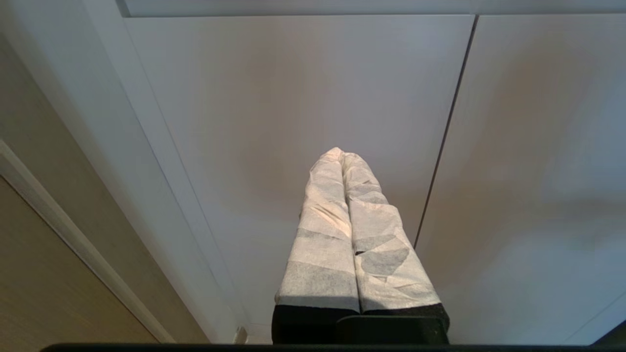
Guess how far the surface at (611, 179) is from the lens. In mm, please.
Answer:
Maybe 467 millimeters.
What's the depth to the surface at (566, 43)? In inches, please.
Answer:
About 14.3 inches from the camera.
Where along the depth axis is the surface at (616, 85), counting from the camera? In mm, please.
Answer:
I'd estimate 384 millimeters.
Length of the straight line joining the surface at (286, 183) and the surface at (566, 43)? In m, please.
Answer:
It comes to 0.425 meters.
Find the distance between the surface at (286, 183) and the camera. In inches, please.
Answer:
Approximately 22.0 inches.
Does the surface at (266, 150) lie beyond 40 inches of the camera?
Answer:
No.
